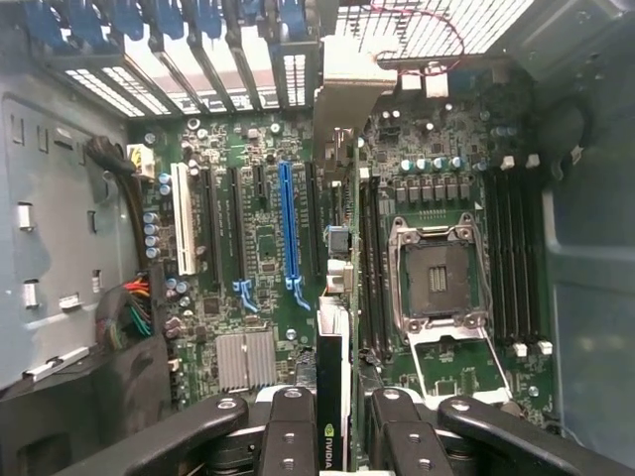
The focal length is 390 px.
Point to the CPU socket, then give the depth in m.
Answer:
[437,278], 0.315 m

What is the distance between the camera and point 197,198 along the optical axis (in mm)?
310

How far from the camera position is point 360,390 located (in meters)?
0.123

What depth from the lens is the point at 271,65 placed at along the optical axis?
0.231m

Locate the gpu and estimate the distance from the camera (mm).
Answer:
[335,341], 129 mm

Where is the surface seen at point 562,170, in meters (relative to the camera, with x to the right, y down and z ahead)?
(0.186, -0.055, 0.293)

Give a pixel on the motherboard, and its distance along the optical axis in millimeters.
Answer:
[248,208], 312 millimeters

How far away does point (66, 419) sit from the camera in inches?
7.22

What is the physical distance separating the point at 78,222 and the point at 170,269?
0.273ft

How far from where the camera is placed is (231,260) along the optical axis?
31.1 cm

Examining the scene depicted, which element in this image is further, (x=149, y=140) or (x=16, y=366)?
(x=149, y=140)

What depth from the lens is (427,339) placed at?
0.303m

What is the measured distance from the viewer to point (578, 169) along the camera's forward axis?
0.906ft

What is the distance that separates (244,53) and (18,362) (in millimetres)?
191

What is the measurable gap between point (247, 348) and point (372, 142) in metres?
0.192

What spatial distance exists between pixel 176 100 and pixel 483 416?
27.2cm

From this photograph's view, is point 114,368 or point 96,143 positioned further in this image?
point 96,143

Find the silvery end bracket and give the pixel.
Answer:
(350, 93)

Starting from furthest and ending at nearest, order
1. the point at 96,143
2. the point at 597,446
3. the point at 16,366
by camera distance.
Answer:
1. the point at 597,446
2. the point at 96,143
3. the point at 16,366

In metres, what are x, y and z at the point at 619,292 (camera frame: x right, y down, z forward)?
(0.194, 0.032, 0.247)

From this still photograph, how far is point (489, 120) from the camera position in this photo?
0.316m
